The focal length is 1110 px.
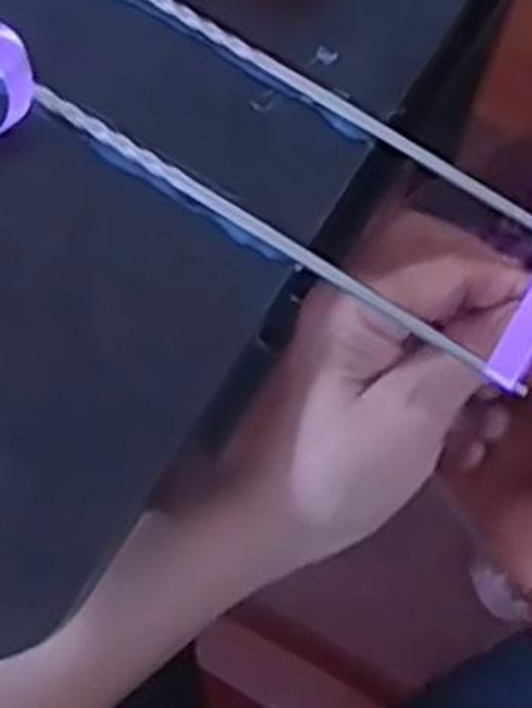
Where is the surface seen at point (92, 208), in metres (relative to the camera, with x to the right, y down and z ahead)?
(-0.054, -0.046, 0.347)

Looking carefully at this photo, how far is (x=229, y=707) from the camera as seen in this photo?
65.4 cm

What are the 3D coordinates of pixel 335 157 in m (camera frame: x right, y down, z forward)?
(0.022, -0.063, 0.349)

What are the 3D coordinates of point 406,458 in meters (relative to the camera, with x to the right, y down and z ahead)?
(0.044, 0.032, 0.351)

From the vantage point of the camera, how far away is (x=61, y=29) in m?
0.361

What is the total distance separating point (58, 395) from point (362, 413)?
0.304ft

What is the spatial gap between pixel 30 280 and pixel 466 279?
138 millimetres

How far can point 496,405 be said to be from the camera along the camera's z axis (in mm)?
418

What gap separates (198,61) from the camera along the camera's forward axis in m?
0.357

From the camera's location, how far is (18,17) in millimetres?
365

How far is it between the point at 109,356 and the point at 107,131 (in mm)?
72

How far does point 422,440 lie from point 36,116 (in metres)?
0.159

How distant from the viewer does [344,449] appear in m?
0.344

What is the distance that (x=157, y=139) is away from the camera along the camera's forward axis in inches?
13.92

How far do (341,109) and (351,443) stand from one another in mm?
106

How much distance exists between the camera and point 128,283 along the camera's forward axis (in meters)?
0.346

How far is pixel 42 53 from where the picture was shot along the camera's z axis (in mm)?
357

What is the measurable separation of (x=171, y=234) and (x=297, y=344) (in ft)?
0.177
